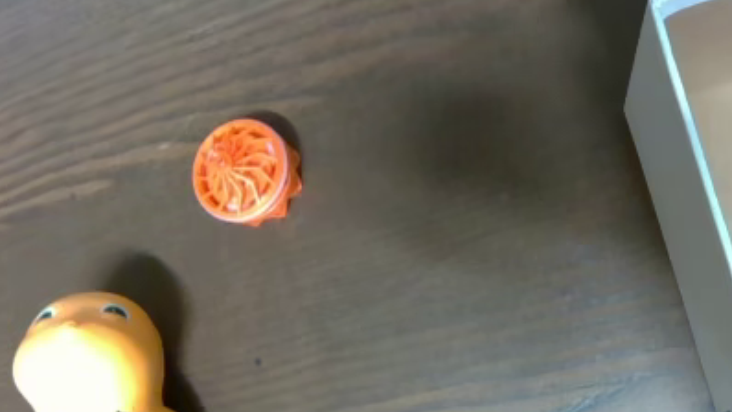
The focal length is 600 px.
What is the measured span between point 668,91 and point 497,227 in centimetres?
11.9

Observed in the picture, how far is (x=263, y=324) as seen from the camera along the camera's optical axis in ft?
1.01

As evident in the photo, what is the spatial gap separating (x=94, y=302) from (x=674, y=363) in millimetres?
261

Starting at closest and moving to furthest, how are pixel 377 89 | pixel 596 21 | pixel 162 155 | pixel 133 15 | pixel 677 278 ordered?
1. pixel 677 278
2. pixel 596 21
3. pixel 377 89
4. pixel 162 155
5. pixel 133 15

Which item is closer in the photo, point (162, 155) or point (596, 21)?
point (596, 21)

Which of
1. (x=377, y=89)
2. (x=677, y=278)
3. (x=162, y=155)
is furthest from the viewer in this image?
(x=162, y=155)

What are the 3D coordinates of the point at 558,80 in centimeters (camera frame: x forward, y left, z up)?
(28.1, -9.2, 6.0)

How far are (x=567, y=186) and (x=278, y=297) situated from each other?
0.15 metres

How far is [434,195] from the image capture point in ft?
0.95

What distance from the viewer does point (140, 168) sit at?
1.154 feet

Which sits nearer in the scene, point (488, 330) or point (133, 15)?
point (488, 330)

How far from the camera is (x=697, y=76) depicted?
235mm

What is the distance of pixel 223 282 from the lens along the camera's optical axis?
32.0 centimetres

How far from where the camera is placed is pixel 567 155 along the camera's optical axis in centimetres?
27.3

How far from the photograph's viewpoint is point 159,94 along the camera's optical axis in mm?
357

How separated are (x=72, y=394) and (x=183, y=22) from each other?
210 mm

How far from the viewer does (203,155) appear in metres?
0.31

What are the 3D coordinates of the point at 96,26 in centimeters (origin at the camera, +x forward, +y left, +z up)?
(38.3, 16.1, 10.8)

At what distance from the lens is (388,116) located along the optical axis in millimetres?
307

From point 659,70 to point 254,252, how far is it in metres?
0.21

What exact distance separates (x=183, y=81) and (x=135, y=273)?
0.362 feet

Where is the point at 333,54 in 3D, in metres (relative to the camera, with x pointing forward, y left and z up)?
(0.324, 0.016, 0.080)

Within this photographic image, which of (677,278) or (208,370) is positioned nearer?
(677,278)
